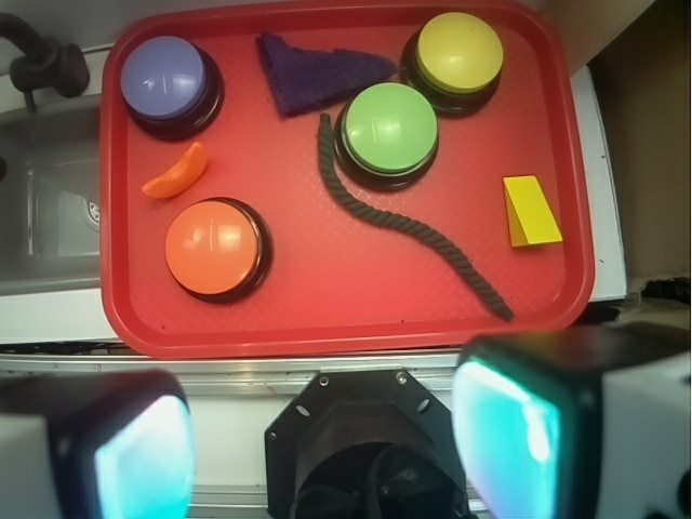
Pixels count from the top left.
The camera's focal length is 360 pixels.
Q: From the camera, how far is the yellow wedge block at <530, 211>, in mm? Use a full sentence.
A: The distance from the camera to the yellow wedge block at <530, 211> is 295 mm.
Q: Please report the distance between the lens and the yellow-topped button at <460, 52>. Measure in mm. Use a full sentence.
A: Seen from the camera, the yellow-topped button at <460, 52> lies at a depth of 276 mm.
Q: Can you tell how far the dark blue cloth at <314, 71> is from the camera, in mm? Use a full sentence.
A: The dark blue cloth at <314, 71> appears at a camera distance of 305 mm.
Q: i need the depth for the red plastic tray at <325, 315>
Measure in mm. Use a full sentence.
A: The red plastic tray at <325, 315> lies at roughly 307 mm from the camera.
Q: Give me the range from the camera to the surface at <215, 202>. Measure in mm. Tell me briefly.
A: The surface at <215, 202> sits 282 mm from the camera.
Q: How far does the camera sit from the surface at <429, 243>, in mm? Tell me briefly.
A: The camera depth at the surface at <429, 243> is 302 mm.
